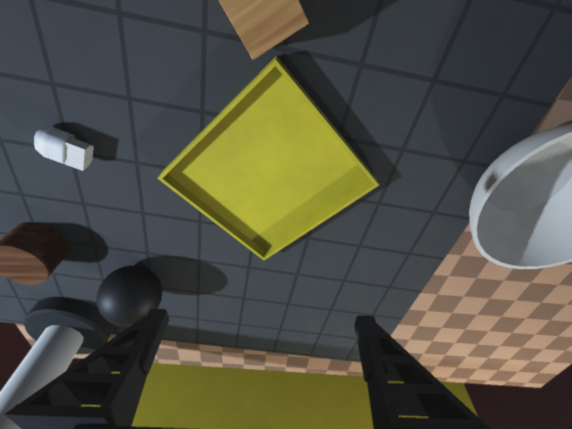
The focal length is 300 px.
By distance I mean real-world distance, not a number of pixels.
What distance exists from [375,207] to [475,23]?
141 mm

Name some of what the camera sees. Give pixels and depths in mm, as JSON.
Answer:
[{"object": "ball", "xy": [129, 295], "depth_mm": 269}, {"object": "cylinder", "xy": [31, 253], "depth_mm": 259}, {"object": "bowl", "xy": [526, 203], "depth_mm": 254}, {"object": "plug", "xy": [63, 147], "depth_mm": 217}, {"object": "block", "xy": [264, 21], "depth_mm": 154}, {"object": "tray", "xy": [269, 165], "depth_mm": 238}]

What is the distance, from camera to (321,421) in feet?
1.837

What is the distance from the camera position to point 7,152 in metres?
0.237

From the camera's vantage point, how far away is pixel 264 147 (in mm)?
228

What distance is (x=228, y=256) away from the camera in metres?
0.301

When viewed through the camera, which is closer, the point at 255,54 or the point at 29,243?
the point at 255,54

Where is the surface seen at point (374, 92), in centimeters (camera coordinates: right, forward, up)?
(6.0, 20.7, 8.3)

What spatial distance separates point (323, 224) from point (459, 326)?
0.235 meters

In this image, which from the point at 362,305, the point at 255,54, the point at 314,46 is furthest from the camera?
the point at 362,305

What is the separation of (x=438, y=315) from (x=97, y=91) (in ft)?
1.296

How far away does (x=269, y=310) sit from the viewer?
1.156ft

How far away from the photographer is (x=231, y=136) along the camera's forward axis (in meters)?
0.224

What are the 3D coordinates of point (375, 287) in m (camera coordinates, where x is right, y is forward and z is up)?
(0.096, 0.326, -0.078)

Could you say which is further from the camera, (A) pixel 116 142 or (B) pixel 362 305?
(B) pixel 362 305

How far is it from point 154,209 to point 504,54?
283mm

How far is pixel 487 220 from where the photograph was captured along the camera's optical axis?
0.253m

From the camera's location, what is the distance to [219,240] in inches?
11.39
